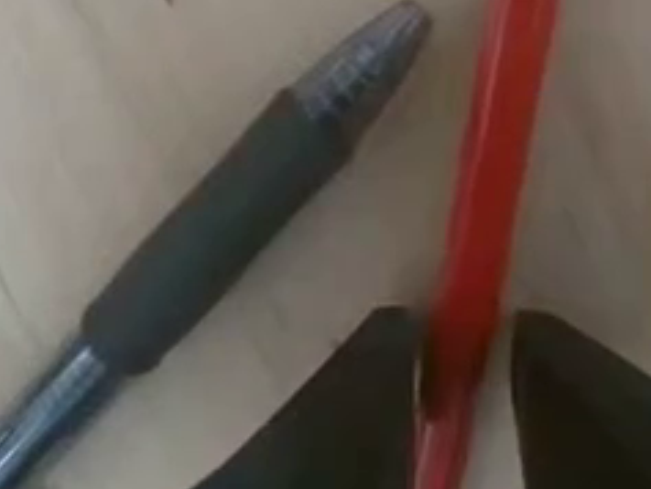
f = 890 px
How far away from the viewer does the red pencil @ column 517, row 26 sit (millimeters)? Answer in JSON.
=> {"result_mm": 95}
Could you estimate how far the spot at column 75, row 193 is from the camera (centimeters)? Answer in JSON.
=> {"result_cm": 11.5}
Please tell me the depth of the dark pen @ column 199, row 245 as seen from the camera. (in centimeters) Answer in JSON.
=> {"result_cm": 11.0}
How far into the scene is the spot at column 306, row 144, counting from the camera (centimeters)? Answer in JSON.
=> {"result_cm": 10.4}
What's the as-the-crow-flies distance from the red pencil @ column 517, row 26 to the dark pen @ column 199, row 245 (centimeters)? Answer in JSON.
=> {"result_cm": 4.6}
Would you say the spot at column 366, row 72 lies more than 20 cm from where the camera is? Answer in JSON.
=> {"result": false}
